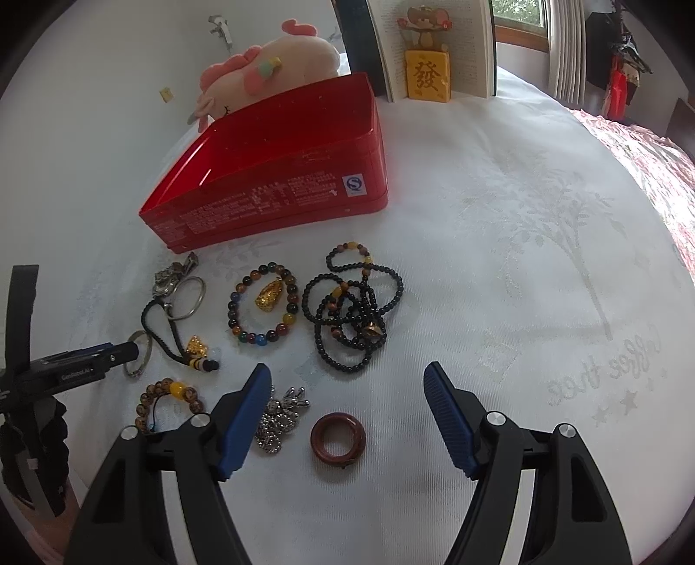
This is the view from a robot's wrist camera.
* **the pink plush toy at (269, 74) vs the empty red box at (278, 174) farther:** the pink plush toy
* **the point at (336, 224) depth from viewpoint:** 212 millimeters
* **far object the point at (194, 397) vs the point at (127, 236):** the point at (127, 236)
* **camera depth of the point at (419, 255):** 176 millimeters
